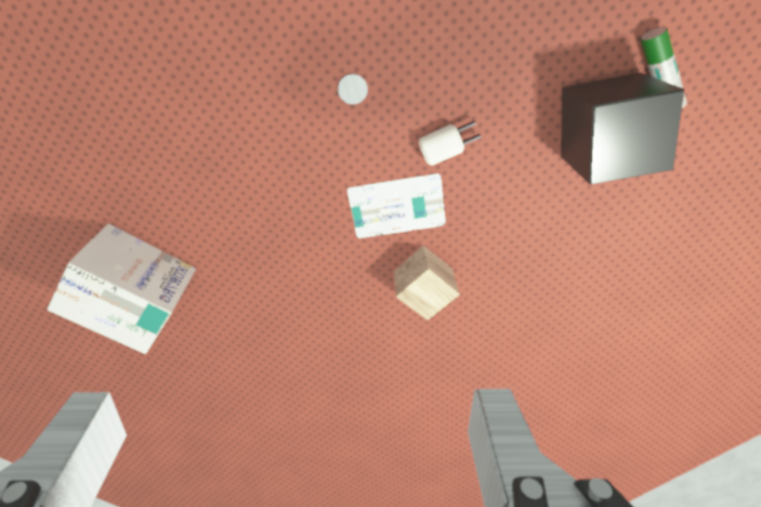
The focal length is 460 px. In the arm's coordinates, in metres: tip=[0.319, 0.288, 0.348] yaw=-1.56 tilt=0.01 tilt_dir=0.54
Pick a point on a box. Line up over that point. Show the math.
Box: pixel (122, 288)
Spot straight below the gripper: (340, 118)
Error right in the image ~ -0.189 m
Error up in the image ~ -0.127 m
Image right, in the arm's axes = (cos(yaw), sin(yaw)) = (cos(-1.56), sin(-1.56)) = (0.011, -1.000)
Image up, in the arm's axes = (-sin(yaw), cos(yaw)) = (1.000, 0.011)
Move = error right * image right + error up * image up = -0.189 * (0.011, -1.000) + (-0.127) * (1.000, 0.011) = (-0.129, 0.188) m
Target = tip + move = (0.319, 0.288) + (-0.129, 0.188) = (0.190, 0.476) m
Length of the move = sqrt((-0.129)**2 + 0.188**2) = 0.228 m
Already lined up (within 0.02 m)? 0.228 >= 0.02, so no
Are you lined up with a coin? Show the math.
Coin: pixel (352, 89)
Spot straight below the gripper: (340, 118)
Error right in the image ~ 0.010 m
Error up in the image ~ 0.025 m
Image right, in the arm's axes = (cos(yaw), sin(yaw)) = (cos(-1.56), sin(-1.56)) = (0.011, -1.000)
Image up, in the arm's axes = (-sin(yaw), cos(yaw)) = (1.000, 0.011)
Move = error right * image right + error up * image up = 0.010 * (0.011, -1.000) + 0.025 * (1.000, 0.011) = (0.025, -0.010) m
Target = tip + move = (0.319, 0.288) + (0.025, -0.010) = (0.344, 0.278) m
Length of the move = sqrt(0.025**2 + (-0.010)**2) = 0.027 m
Lined up (within 0.02 m)? 0.027 >= 0.02, so no
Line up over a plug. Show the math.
Plug: pixel (444, 143)
Spot straight below the gripper: (340, 118)
Error right in the image ~ 0.088 m
Error up in the image ~ -0.017 m
Image right, in the arm's axes = (cos(yaw), sin(yaw)) = (cos(-1.56), sin(-1.56)) = (0.011, -1.000)
Image up, in the arm's axes = (-sin(yaw), cos(yaw)) = (1.000, 0.011)
Move = error right * image right + error up * image up = 0.088 * (0.011, -1.000) + (-0.017) * (1.000, 0.011) = (-0.016, -0.088) m
Target = tip + move = (0.319, 0.288) + (-0.016, -0.088) = (0.303, 0.200) m
Length of the move = sqrt((-0.016)**2 + (-0.088)**2) = 0.089 m
Already lined up (within 0.02 m)? 0.089 >= 0.02, so no
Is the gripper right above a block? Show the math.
Block: pixel (426, 283)
Spot straight below the gripper: (340, 118)
Error right in the image ~ 0.076 m
Error up in the image ~ -0.143 m
Image right, in the arm's axes = (cos(yaw), sin(yaw)) = (cos(-1.56), sin(-1.56)) = (0.011, -1.000)
Image up, in the arm's axes = (-sin(yaw), cos(yaw)) = (1.000, 0.011)
Move = error right * image right + error up * image up = 0.076 * (0.011, -1.000) + (-0.143) * (1.000, 0.011) = (-0.142, -0.078) m
Target = tip + move = (0.319, 0.288) + (-0.142, -0.078) = (0.177, 0.210) m
Length of the move = sqrt((-0.142)**2 + (-0.078)**2) = 0.162 m
Lined up (within 0.02 m)? 0.162 >= 0.02, so no
